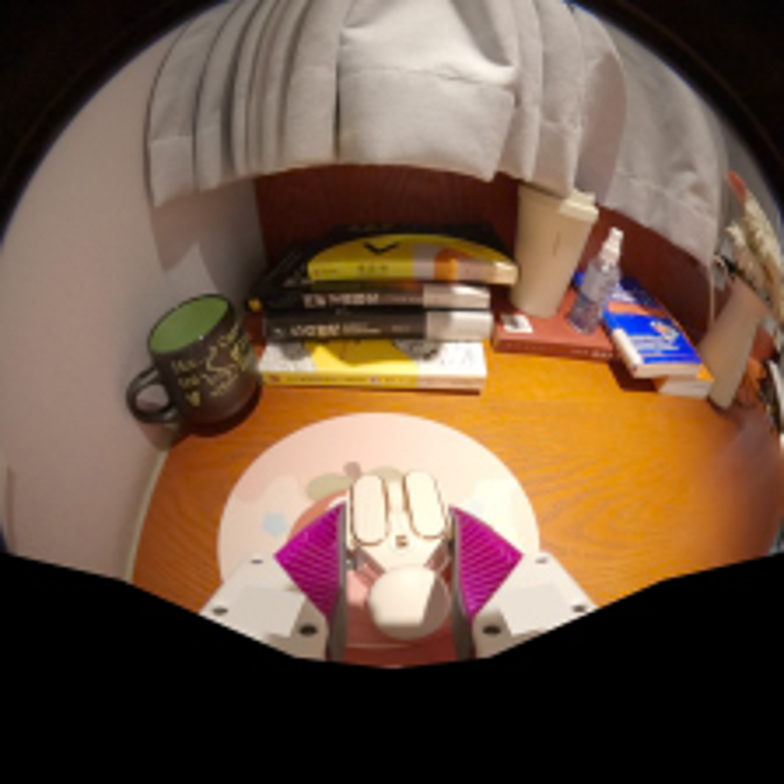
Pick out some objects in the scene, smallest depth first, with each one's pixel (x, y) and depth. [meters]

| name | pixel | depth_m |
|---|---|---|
| black mug | [201, 351] | 0.187 |
| round pink placemat | [306, 474] | 0.218 |
| beige cup | [551, 239] | 0.251 |
| clear spray bottle | [600, 281] | 0.258 |
| book | [316, 295] | 0.269 |
| book | [351, 362] | 0.273 |
| book | [351, 323] | 0.273 |
| book | [456, 253] | 0.280 |
| book | [512, 330] | 0.309 |

